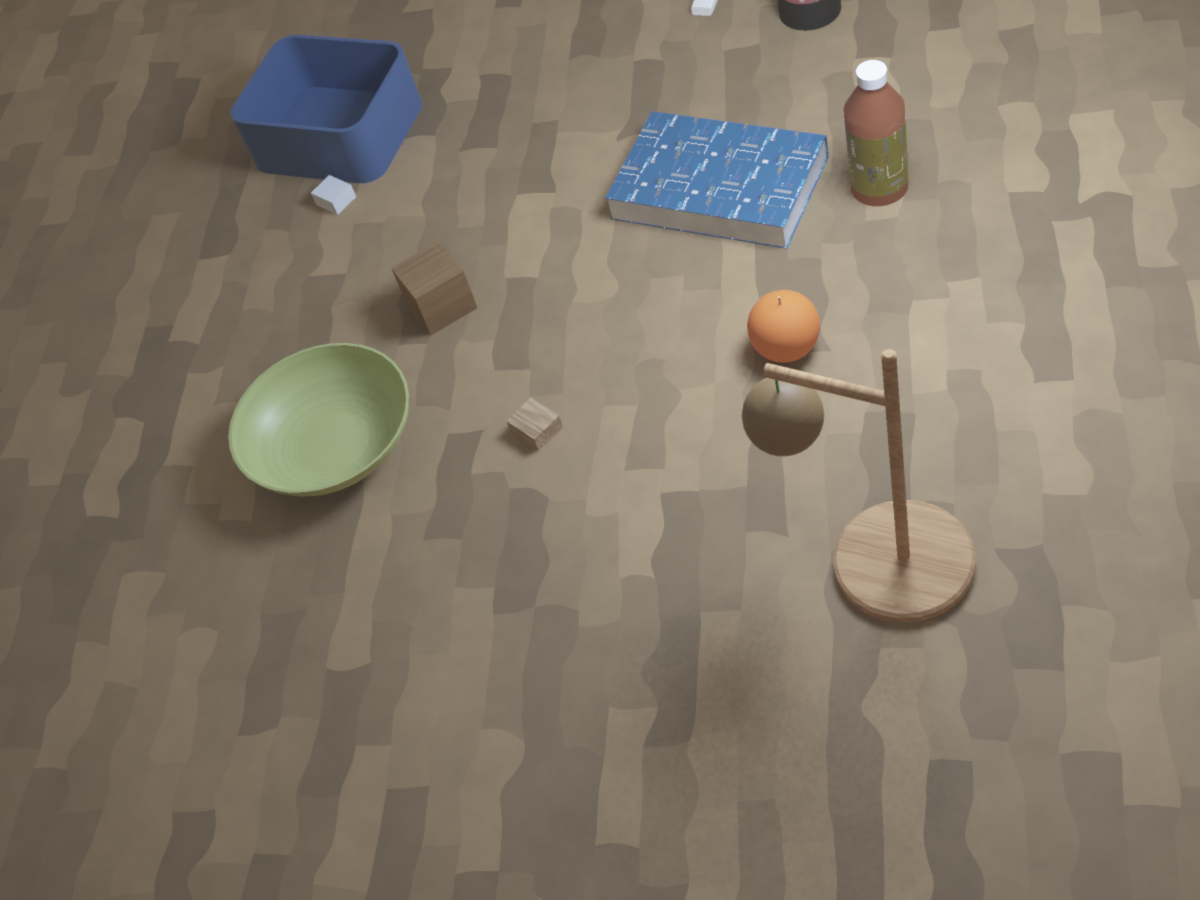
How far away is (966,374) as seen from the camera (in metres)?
1.546

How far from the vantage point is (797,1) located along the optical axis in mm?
1864

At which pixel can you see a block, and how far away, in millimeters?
[333,194], 1855 millimeters

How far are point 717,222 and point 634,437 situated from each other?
280 millimetres

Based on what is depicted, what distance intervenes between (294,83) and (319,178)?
0.556ft

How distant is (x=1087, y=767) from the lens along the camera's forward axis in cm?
128.7

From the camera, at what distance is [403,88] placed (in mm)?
1899

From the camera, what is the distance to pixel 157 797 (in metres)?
1.439

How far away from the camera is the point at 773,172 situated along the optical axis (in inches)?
67.57

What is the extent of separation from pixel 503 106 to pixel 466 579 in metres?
0.678

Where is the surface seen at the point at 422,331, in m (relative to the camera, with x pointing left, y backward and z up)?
(0.194, -1.723, 0.130)

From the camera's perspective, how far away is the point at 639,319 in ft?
5.486

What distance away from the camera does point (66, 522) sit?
165.8cm

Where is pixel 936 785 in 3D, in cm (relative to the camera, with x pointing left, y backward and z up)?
(-27.8, -130.3, -27.8)

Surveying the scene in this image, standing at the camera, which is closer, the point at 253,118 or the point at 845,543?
the point at 845,543

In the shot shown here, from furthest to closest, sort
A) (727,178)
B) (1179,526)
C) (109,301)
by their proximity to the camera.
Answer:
(109,301) > (727,178) > (1179,526)

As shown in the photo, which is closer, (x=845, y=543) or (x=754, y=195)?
(x=845, y=543)

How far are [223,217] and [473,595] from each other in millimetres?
666
